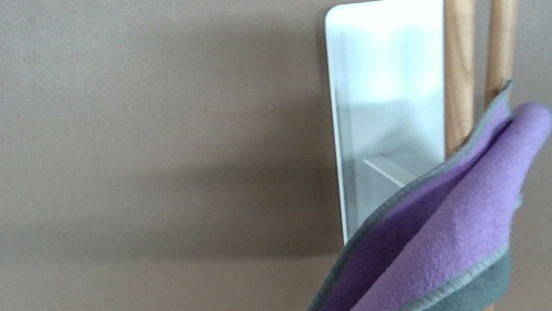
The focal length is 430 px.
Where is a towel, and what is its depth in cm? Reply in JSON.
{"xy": [444, 245], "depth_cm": 16.3}
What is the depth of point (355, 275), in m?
0.182
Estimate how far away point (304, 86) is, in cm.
33.1
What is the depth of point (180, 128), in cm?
32.1
